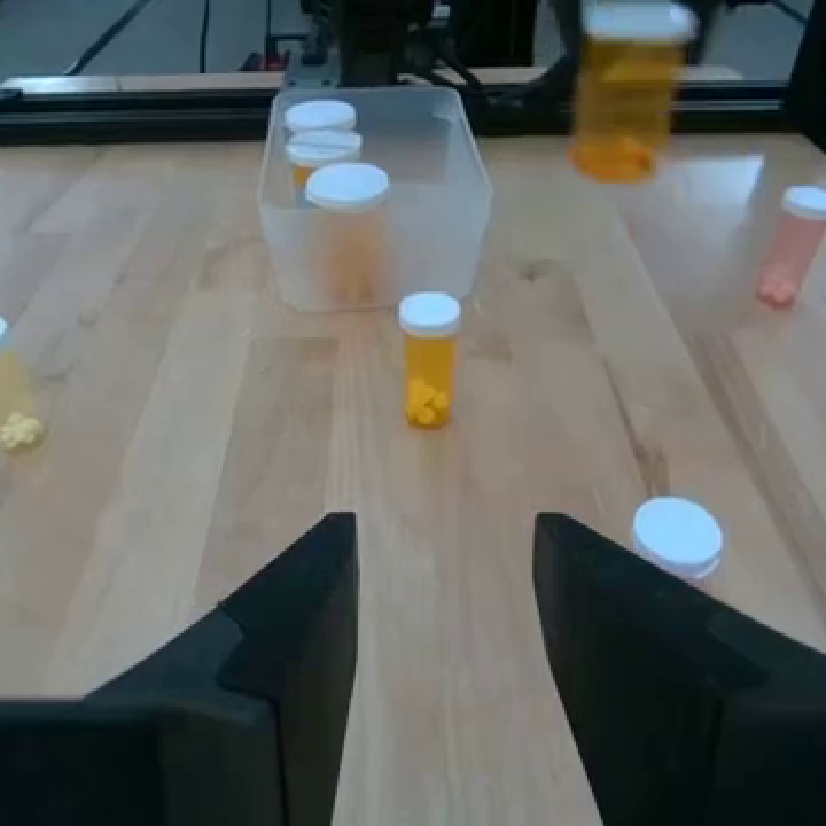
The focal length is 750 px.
**Question:** From the camera's view, which side of the small pinkish white-capped pill bottle at (813, 205) should I push, right or left, to slide it away from the medicine bottle at (430, 310)?
**Answer:** Left

**Question:** Suppose the small pinkish white-capped pill bottle at (813, 205) gets packed so it sits right over the medicine bottle at (430, 310). In the photo, does the small pinkish white-capped pill bottle at (813, 205) move right or left?
**Answer:** Left

